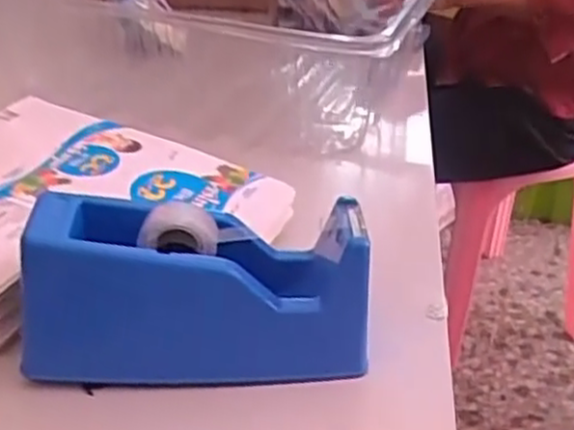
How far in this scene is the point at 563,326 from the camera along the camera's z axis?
156.7cm

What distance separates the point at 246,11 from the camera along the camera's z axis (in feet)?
3.485

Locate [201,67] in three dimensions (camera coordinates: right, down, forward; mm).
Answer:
(-122, -210, 1084)

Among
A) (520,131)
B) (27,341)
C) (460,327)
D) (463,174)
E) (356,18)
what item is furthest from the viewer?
(460,327)

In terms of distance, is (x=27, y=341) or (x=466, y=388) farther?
(x=466, y=388)

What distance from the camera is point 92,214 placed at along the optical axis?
446 millimetres

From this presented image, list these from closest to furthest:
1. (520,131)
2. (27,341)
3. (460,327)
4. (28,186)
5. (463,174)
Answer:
(27,341) → (28,186) → (520,131) → (463,174) → (460,327)

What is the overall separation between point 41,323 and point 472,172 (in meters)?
0.950

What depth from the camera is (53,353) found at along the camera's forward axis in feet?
1.439

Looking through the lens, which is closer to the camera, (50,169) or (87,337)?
(87,337)

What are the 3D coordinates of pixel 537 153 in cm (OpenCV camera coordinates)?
(40.9, -10.0, 121.4)

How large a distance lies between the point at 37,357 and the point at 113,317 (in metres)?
0.049

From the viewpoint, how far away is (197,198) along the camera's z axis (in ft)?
1.905

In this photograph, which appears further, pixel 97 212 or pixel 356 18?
pixel 356 18

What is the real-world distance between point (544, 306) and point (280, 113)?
81.6 cm

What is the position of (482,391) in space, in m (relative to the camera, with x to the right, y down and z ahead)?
(0.362, 0.327, 1.380)

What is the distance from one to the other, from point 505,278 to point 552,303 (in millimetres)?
123

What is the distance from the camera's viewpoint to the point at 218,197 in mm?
584

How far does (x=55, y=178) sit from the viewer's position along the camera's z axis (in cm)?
56.8

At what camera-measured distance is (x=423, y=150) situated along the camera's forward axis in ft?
2.917

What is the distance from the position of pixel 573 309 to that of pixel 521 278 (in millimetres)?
176

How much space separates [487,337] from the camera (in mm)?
1504

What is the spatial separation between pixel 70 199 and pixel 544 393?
1.153 m
